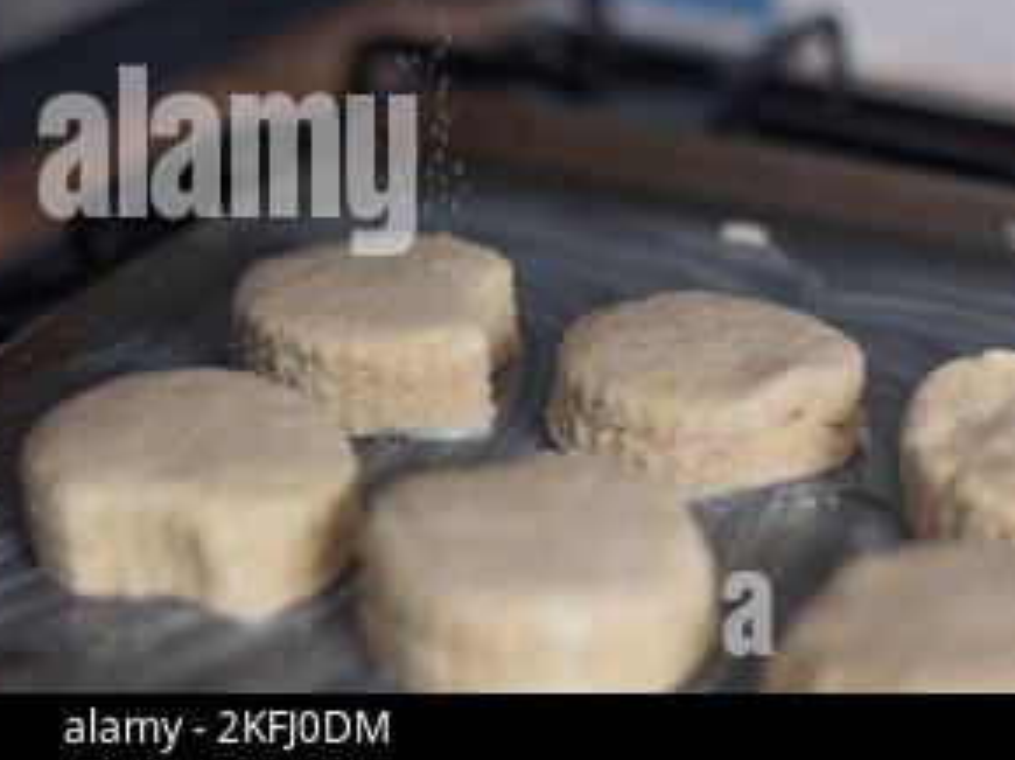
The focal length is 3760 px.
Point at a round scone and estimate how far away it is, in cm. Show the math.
Location: (537, 579)
Opposite edges: (362, 572), (712, 586)
Size in the image = sqrt((712 - 362)^2 + (586 - 572)^2) = 350 px
Actual size ≈ 7.4 cm
Depth = focal length * actual size / size in the image = 3760 * 7.4 / 350 = 79.5 cm
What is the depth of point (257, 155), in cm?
108.0
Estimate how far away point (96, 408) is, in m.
0.859
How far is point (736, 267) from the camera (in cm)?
98.0
